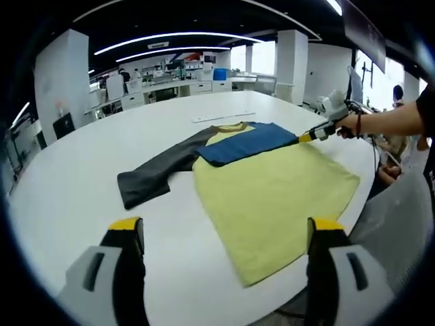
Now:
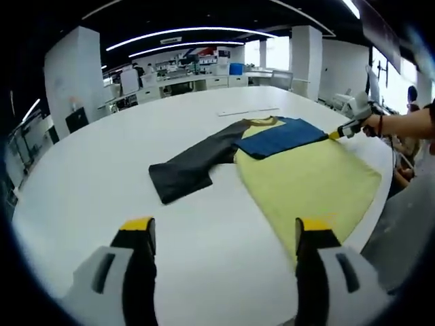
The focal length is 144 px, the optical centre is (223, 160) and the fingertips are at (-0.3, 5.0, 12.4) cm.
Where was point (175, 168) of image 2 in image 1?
[140, 176]
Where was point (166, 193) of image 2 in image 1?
[129, 199]
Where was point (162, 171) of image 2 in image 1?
[128, 179]
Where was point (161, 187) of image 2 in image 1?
[125, 194]
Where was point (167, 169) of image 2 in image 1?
[133, 177]
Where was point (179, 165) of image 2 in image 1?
[144, 173]
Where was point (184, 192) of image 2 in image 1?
[143, 199]
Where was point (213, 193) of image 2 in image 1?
[169, 200]
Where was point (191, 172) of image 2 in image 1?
[152, 180]
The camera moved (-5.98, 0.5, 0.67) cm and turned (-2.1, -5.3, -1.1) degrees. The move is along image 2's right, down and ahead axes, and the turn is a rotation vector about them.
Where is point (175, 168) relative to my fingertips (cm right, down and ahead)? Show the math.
In image 1: (140, 176)
Lens distortion: too large to triangulate
Depth ≈ 28.3 cm
Right of the camera ≈ -9.9 cm
Down from the camera ≈ 1.8 cm
Offset = (right, down, depth) - fingertips = (-9.9, 1.8, 28.3) - (-0.3, 5.0, 12.4) = (-9.6, -3.2, 15.9) cm
Would the fingertips close on that exact spot? no
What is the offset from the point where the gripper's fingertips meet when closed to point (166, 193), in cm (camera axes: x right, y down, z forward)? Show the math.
In image 1: (129, 199)
Lens distortion: too large to triangulate
Depth ≈ 23.7 cm
Right of the camera ≈ -10.1 cm
Down from the camera ≈ 5.9 cm
Offset = (right, down, depth) - fingertips = (-10.1, 5.9, 23.7) - (-0.3, 5.0, 12.4) = (-9.8, 0.9, 11.3) cm
Would the fingertips close on that exact spot? no
